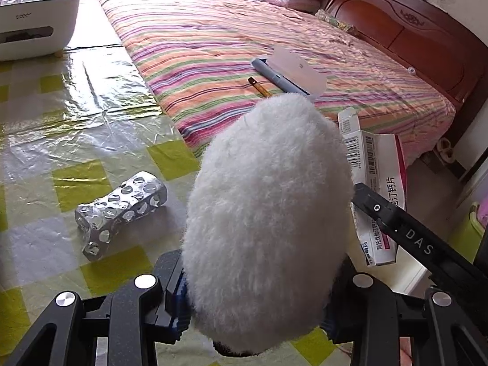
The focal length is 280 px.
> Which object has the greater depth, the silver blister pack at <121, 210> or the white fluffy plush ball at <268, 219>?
The silver blister pack
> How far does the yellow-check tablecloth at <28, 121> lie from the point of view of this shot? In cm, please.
Roughly 25.7 cm
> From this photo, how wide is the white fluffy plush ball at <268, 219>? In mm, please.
Roughly 54 mm
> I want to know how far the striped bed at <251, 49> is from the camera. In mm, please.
Roughly 652 mm
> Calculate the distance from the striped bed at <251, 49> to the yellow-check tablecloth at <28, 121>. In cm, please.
Roughly 53.7 cm
